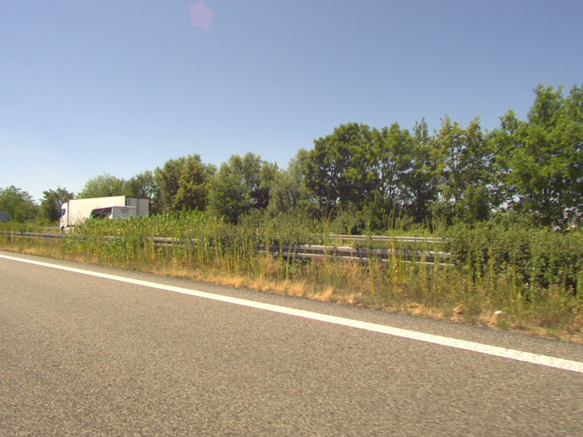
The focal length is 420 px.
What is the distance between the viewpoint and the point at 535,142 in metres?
26.9

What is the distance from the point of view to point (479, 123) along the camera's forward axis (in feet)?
99.0

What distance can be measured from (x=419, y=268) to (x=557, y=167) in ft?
73.5

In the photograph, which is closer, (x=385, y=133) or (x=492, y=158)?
(x=492, y=158)

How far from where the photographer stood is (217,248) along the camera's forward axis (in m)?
11.7

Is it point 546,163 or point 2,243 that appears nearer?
point 2,243

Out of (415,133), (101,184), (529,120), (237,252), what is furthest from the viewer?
(101,184)

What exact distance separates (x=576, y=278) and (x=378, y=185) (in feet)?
93.6

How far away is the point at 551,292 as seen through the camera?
251 inches

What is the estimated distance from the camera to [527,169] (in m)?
26.6

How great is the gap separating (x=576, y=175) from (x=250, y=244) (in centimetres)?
2866

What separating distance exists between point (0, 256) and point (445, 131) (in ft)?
90.6

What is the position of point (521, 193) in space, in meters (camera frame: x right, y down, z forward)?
(14.92, -1.57, 27.02)

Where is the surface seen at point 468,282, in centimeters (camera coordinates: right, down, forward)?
(299, 106, 706)

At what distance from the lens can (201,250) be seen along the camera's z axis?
1165 cm

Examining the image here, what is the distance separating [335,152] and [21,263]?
86.1ft

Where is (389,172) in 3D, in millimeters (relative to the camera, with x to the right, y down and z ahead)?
(8064, -3716, 34342)

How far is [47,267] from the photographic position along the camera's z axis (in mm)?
12997

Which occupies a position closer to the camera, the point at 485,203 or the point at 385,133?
the point at 485,203

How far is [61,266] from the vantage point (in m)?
13.2

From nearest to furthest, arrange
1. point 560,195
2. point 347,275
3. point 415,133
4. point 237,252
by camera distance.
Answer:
1. point 347,275
2. point 237,252
3. point 560,195
4. point 415,133

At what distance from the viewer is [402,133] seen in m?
34.6

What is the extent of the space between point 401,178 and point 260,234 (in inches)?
967
